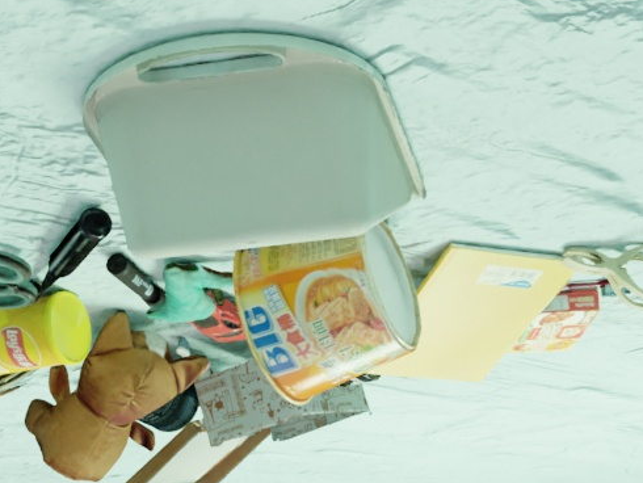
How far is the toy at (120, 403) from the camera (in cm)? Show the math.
Edges: (144, 337), (52, 470)
True size across the view ≈ 17.1 cm
Size in the image = √((144 − 52)² + (470 − 337)²) = 162 px
Focal length ≈ 1200 px
Distance = focal length × true size ÷ size in the image = 1200 × 17.1 ÷ 162 = 126.7 cm
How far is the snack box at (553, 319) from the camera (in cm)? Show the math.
Edges: (513, 350), (601, 285)
True size across the view ≈ 11.7 cm
Size in the image = √((601 − 513)² + (350 − 285)²) = 109 px
Distance = focal length × true size ÷ size in the image = 1200 × 11.7 ÷ 109 = 128.8 cm
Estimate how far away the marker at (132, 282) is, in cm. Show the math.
Edges: (109, 256), (162, 301)
True size across the view ≈ 6.5 cm
Size in the image = √((162 − 109)² + (301 − 256)²) = 70 px
Distance = focal length × true size ÷ size in the image = 1200 × 6.5 ÷ 70 = 111.4 cm
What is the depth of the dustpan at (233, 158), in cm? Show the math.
Edges: (93, 143), (410, 145)
True size across the view ≈ 22.2 cm
Size in the image = √((410 − 93)² + (145 − 143)²) = 317 px
Distance = focal length × true size ÷ size in the image = 1200 × 22.2 ÷ 317 = 84.0 cm
